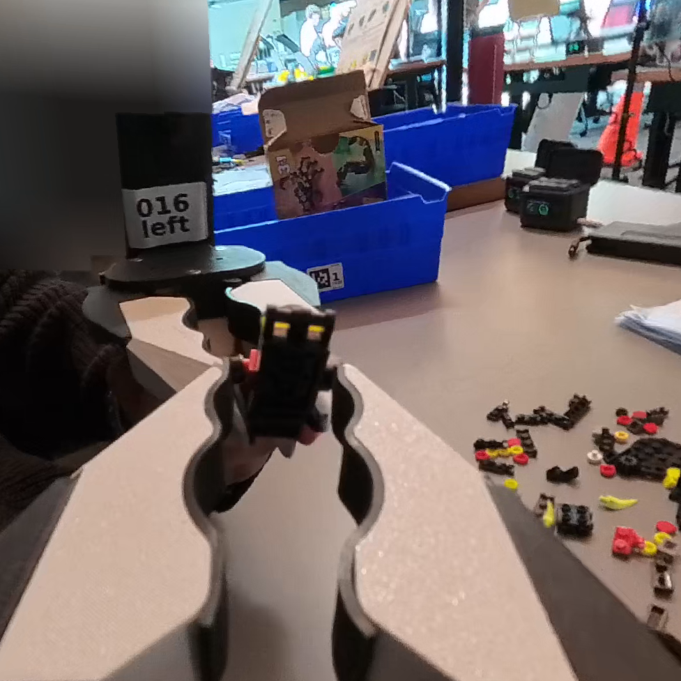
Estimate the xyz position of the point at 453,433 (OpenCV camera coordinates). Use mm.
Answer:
(80, 71, 409)

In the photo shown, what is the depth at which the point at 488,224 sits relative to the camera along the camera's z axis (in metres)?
0.87

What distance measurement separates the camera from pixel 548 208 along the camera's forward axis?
0.80 metres

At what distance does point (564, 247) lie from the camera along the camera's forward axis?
2.438 ft

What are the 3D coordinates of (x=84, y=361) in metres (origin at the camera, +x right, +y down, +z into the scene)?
(-0.166, 0.016, 0.350)

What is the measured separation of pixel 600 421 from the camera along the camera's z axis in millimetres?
407

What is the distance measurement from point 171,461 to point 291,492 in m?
0.28

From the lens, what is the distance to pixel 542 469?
0.36m

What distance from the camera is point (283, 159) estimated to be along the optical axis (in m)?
0.70

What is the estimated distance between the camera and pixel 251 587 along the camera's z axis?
0.29 m

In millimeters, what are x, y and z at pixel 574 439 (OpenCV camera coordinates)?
(155, 71, 389)

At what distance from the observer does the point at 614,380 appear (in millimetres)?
452

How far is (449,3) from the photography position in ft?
5.67
